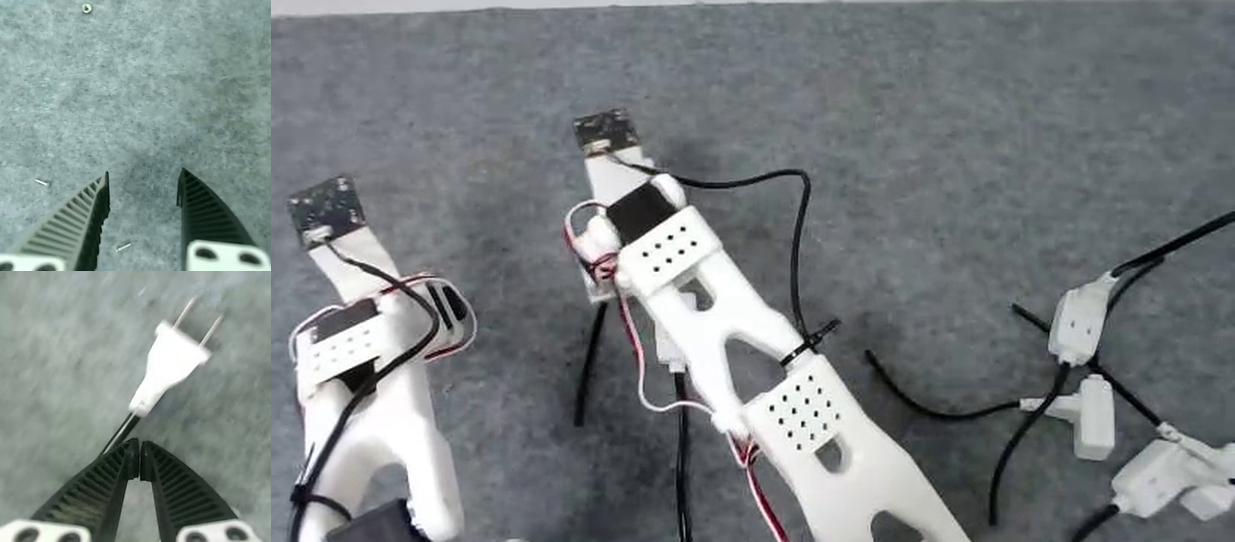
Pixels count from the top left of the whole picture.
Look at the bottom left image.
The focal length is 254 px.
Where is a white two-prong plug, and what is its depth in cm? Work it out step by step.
Pixel: (172, 362)
Opposite edges: (148, 351), (195, 367)
Size in the image = sqrt((195 - 148)**2 + (367 - 351)**2) = 50 px
Real size ~ 2.1 cm
Distance from the camera = focal length * real size / size in the image = 254 * 2.1 / 50 = 10.7 cm
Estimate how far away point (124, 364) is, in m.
0.116
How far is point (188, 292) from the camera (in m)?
0.107
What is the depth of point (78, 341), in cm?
11.6
